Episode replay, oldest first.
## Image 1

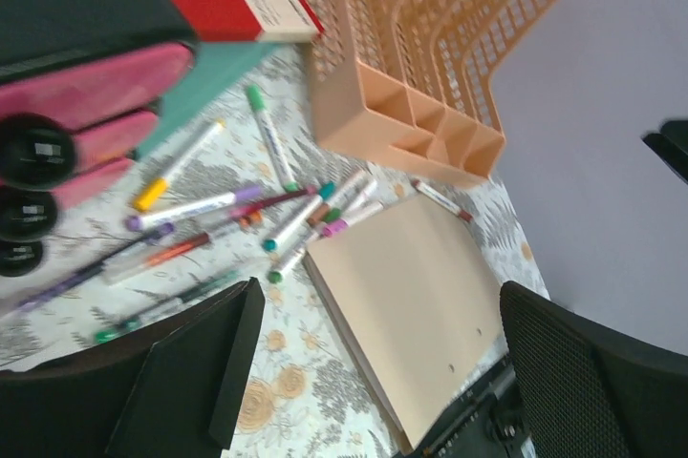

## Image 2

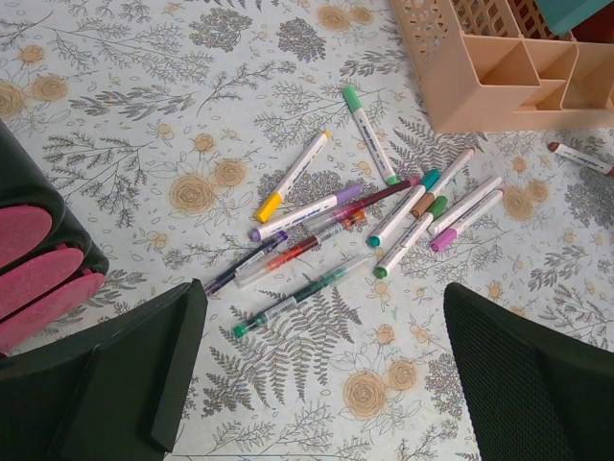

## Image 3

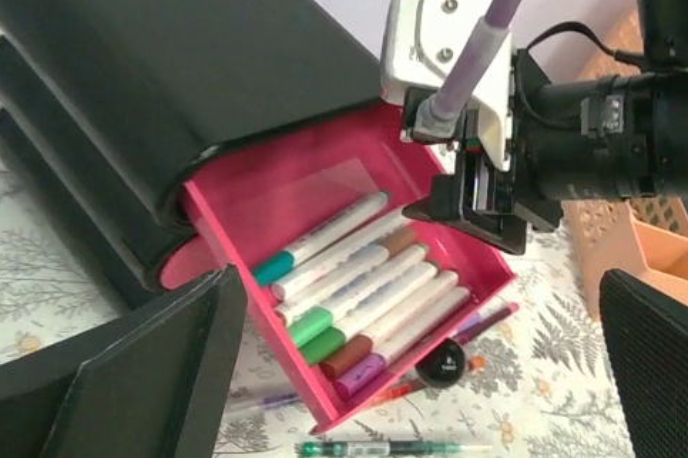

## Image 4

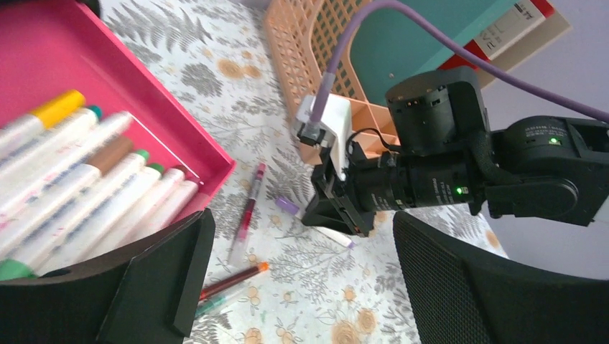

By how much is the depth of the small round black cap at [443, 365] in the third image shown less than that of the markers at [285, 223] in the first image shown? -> 69 mm
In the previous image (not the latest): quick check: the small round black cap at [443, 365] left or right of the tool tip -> Right
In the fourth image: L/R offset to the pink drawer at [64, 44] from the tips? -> 155 mm to the left
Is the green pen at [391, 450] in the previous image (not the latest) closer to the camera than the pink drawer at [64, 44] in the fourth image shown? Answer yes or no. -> No
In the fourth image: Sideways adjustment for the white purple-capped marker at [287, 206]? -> 22 mm to the left
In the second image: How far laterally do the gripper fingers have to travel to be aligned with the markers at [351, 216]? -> 25 mm to the right
